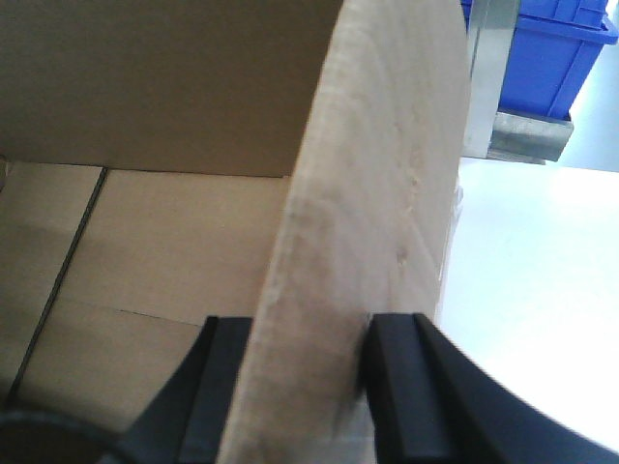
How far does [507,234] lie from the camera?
656 mm

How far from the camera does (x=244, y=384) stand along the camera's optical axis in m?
0.073

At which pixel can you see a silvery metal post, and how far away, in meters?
(488, 78), 0.724 meters

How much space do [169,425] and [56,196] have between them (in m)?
0.406

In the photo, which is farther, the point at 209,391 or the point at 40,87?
the point at 40,87

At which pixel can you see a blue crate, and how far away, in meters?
[546, 49], 0.754 meters

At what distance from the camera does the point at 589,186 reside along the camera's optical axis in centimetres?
72.7

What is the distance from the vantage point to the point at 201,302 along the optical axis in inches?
13.21

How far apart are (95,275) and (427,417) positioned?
0.370 metres

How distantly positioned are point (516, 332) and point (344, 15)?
509 mm

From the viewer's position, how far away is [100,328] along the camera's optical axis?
36.8 centimetres

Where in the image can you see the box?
[194,87]

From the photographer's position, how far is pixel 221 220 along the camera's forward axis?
1.203 feet

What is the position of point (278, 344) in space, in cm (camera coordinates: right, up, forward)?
(-0.5, -2.0, 7.7)

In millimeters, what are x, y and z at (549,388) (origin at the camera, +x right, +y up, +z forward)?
(235, -168, 477)

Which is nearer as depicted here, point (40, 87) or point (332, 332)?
point (332, 332)

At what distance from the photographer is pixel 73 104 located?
328 mm

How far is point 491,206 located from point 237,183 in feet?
1.537

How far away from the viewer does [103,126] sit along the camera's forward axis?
340mm
